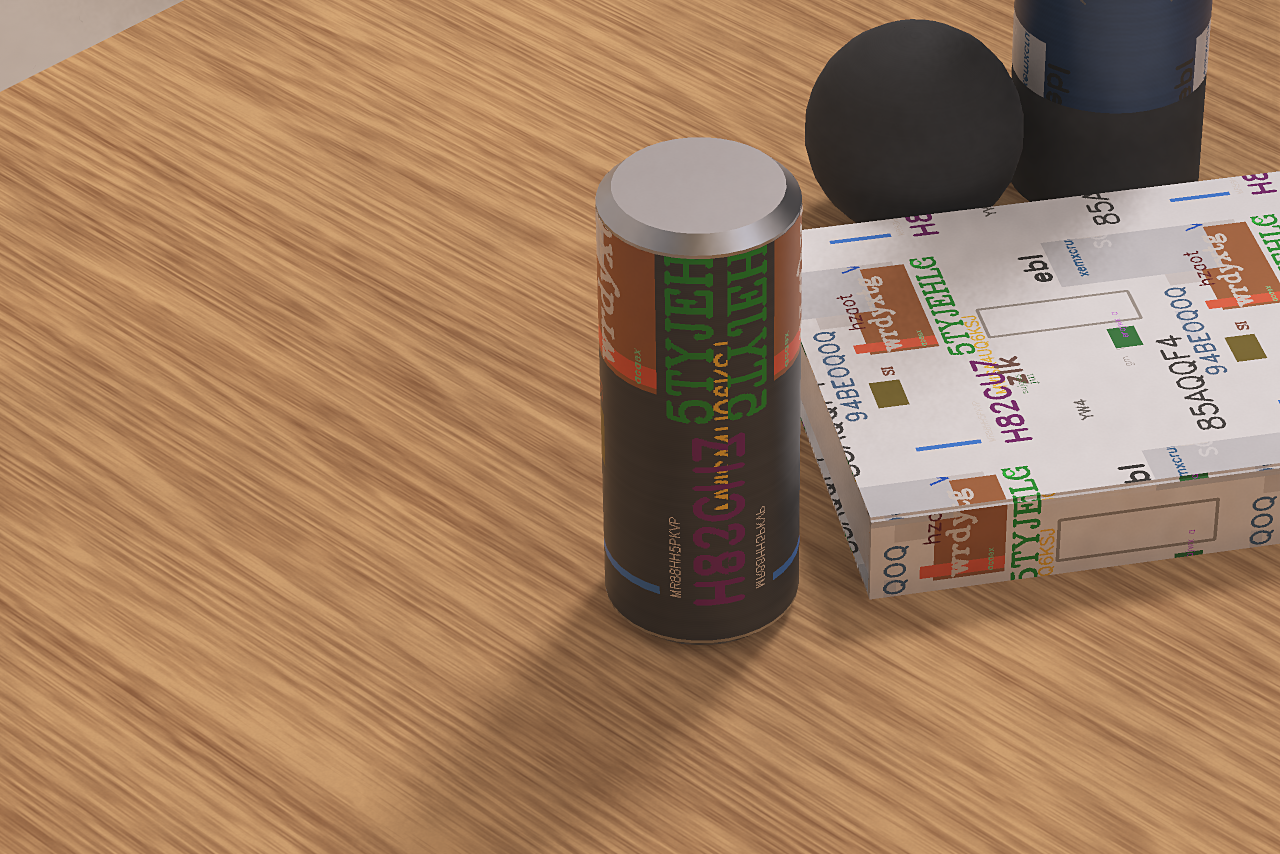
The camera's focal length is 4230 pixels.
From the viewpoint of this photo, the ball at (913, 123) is 125.5 cm away.
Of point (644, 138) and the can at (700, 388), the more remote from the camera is point (644, 138).
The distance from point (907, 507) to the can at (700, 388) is 8.8 cm.
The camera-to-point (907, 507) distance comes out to 114.7 cm.
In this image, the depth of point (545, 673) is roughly 113.6 cm.
